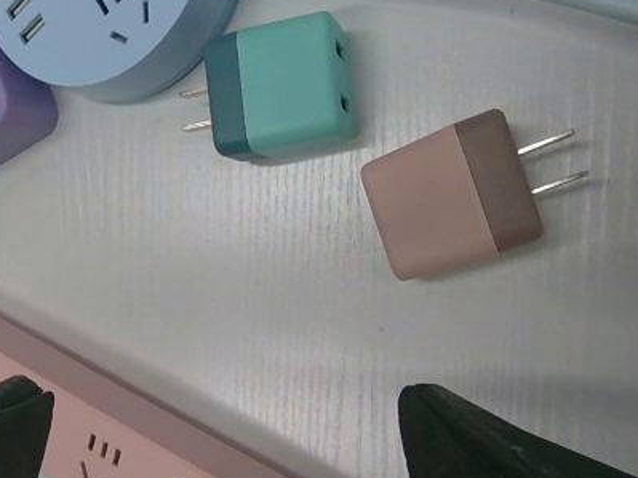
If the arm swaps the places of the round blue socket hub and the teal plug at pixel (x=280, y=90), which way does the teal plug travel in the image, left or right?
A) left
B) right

A

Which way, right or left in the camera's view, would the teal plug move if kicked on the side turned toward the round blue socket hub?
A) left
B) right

B

